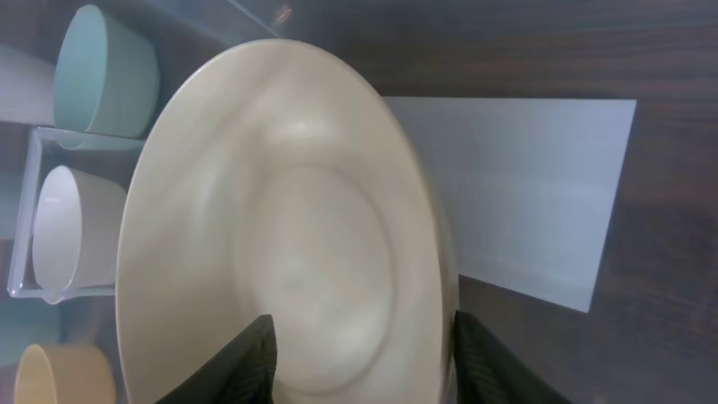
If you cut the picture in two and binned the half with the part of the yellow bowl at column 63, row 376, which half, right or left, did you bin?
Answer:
left
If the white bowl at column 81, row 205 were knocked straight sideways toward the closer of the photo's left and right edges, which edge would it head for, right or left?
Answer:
left
